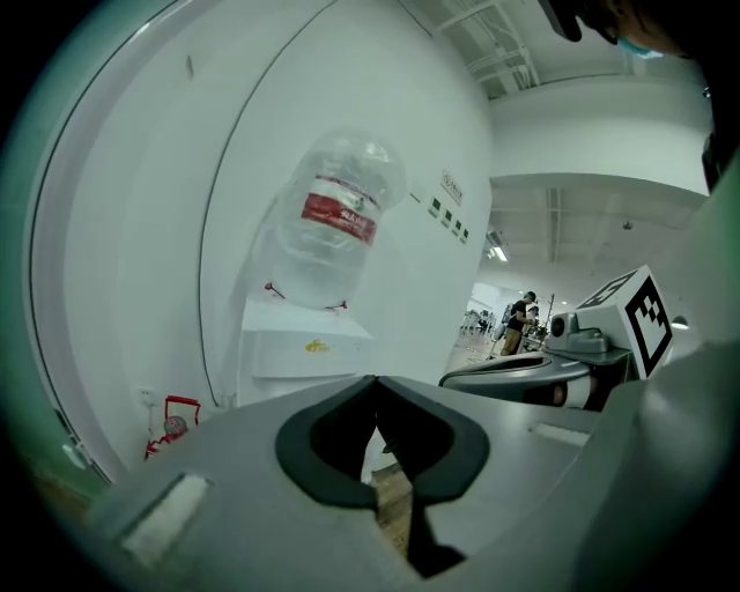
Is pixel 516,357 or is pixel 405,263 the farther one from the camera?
Pixel 405,263.
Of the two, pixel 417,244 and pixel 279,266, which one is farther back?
Pixel 417,244.
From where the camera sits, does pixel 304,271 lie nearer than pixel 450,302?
Yes.
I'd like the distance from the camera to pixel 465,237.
Approximately 1.128 m.
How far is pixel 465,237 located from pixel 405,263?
Approximately 0.640 m.
